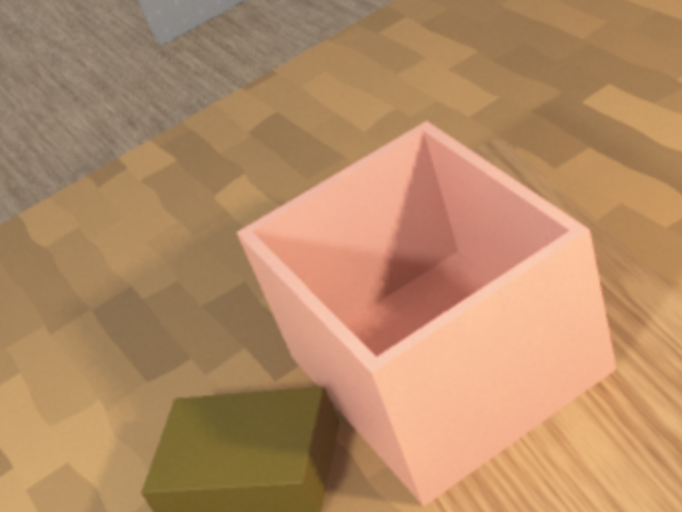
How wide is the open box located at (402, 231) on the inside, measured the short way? 0.130 metres
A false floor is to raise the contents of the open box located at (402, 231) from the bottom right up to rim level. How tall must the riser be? 0.106 metres
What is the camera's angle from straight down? 52°
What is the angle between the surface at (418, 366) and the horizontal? 90°
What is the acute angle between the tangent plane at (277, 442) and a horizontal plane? 0°
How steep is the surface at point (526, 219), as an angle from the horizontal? 90°
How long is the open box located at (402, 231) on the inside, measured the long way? 0.150 metres
